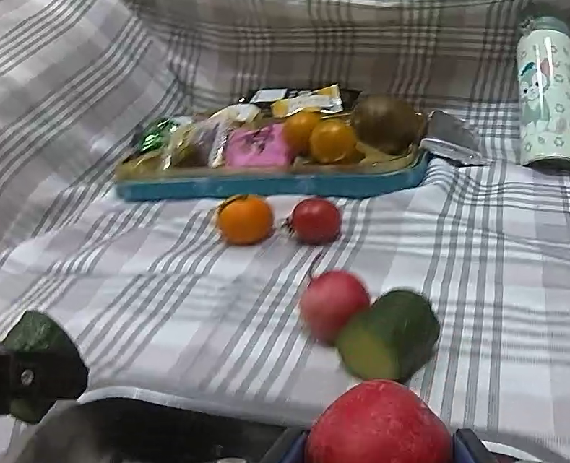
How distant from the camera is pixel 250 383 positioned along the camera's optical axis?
0.266 metres

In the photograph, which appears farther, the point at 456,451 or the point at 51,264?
the point at 51,264

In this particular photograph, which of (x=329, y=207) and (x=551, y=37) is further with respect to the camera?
(x=551, y=37)

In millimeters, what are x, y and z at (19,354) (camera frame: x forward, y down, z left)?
(158, 36, 88)

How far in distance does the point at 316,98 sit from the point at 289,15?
0.104 meters

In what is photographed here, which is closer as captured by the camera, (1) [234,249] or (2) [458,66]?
(1) [234,249]

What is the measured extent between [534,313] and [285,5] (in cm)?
44.4

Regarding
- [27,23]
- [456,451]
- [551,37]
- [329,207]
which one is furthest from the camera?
[27,23]

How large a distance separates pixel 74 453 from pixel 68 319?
0.122 m

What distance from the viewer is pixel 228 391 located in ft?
0.865

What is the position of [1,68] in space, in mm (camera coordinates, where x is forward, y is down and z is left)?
(509, -182, 310)

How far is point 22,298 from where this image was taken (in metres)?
0.379

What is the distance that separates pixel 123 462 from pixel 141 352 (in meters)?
0.073

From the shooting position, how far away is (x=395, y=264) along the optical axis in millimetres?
351

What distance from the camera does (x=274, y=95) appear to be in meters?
0.645

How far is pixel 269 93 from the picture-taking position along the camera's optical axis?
651 millimetres

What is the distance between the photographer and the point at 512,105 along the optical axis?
56.6 centimetres

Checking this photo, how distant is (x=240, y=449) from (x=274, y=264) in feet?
0.538

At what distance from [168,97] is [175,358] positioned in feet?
1.493

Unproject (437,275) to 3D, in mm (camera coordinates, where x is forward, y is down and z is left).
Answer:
(330, 27, -96)

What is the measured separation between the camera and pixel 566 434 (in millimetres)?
201

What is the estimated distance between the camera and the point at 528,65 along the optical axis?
0.495 metres

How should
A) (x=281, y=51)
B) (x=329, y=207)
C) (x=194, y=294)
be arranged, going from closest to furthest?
(x=194, y=294)
(x=329, y=207)
(x=281, y=51)
